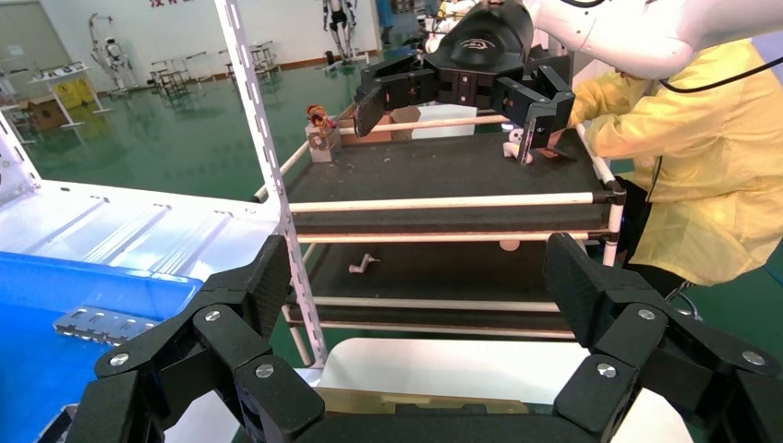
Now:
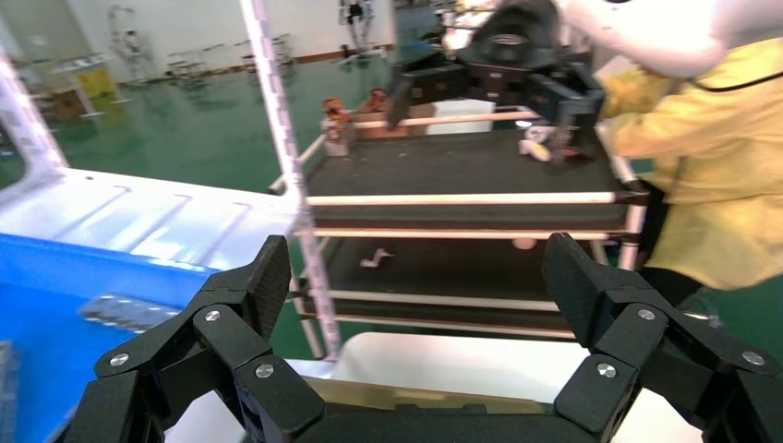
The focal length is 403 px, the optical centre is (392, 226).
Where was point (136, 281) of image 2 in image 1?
[113, 293]
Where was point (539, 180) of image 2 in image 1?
[522, 182]
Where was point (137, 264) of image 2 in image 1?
[114, 276]
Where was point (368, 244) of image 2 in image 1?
[355, 249]
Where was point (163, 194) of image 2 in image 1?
[142, 204]
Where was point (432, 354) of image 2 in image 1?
[420, 358]
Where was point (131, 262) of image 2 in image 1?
[109, 274]
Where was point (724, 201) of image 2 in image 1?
[701, 199]
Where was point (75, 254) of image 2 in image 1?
[49, 267]
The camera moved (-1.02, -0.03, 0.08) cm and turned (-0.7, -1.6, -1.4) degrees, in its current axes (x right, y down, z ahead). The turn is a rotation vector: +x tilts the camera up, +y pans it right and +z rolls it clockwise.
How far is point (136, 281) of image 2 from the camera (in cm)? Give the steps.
In image 1: (113, 293)
Lens distortion: small
Corrected for the turn = (113, 293) rotated by (0.7, 1.6, 1.4) degrees = (128, 280)
Parallax in x = 128 - 136 = -8 px, too small to triangulate
Depth ~ 50.2 cm
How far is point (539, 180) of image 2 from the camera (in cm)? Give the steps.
In image 1: (522, 182)
Lens distortion: small
Corrected for the turn = (522, 182) rotated by (0.7, 1.6, 1.4) degrees = (536, 180)
Parallax in x = 536 - 539 = -3 px, too small to triangulate
Depth ~ 129.1 cm
